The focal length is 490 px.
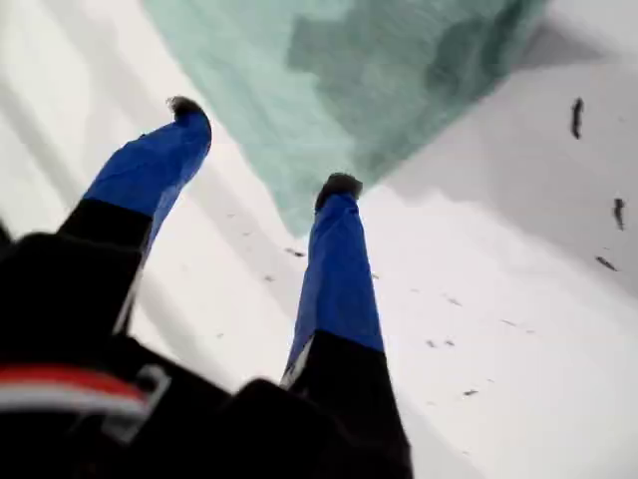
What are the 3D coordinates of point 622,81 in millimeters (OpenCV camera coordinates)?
(75, -39, 121)

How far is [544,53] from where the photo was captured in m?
0.13

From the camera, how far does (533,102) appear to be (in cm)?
13.4

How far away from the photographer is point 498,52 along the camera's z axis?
0.13 m

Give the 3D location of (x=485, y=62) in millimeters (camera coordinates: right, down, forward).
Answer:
(47, -49, 136)

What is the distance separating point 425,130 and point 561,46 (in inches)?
1.73

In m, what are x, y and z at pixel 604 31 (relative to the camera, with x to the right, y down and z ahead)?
(0.069, -0.050, 0.118)

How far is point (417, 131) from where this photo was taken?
6.22 inches

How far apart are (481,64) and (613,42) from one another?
0.03m

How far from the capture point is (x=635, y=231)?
0.444 ft

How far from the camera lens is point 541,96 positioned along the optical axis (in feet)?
0.44

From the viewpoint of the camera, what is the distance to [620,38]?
117 mm

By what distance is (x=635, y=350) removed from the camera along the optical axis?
0.15m

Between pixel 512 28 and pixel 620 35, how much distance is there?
2.5 centimetres

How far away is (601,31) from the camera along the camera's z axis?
119mm
